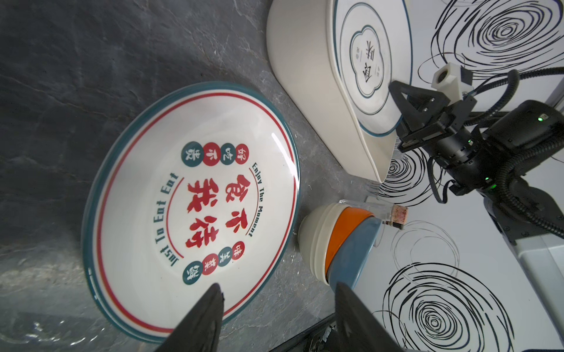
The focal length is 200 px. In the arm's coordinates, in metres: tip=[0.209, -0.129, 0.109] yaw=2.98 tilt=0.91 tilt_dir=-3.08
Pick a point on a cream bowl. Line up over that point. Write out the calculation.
Cream bowl: pixel (317, 243)
Spot straight below the gripper: (176, 224)
Offset right in the picture ≈ 0.153 m
Offset up in the picture ≈ -0.078 m
Picture right, in the arm's axes = (cos(yaw), sin(yaw)) = (cos(2.98), sin(2.98)) = (-0.987, 0.161)
Picture up, in the arm's axes = (-sin(yaw), cos(yaw)) = (-0.161, -0.987)
Move = offset right * picture right + offset up * picture up = 0.153 * (-0.987, 0.161) + (-0.078) * (-0.161, -0.987) = (-0.138, 0.102) m
New position = tip + move = (0.209, -0.129) + (-0.138, 0.102) = (0.071, -0.027) m
Length of the move = sqrt((-0.138)^2 + 0.102^2) = 0.172 m
Lined up before the move (within 0.02 m)? 0.172 >= 0.02, so no
